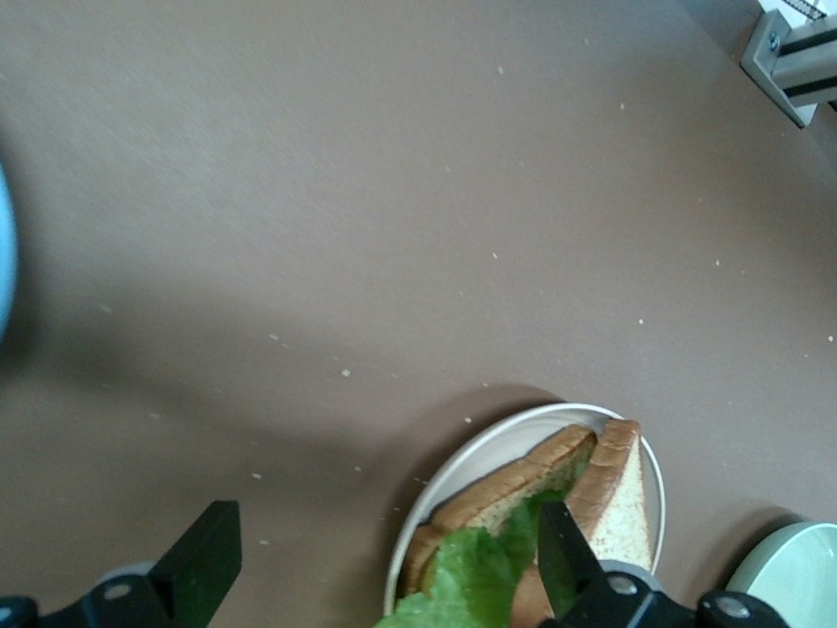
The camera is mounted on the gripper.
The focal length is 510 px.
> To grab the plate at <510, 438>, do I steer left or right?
Right, that's it.
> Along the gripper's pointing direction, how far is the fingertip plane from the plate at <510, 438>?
12.7cm or so.
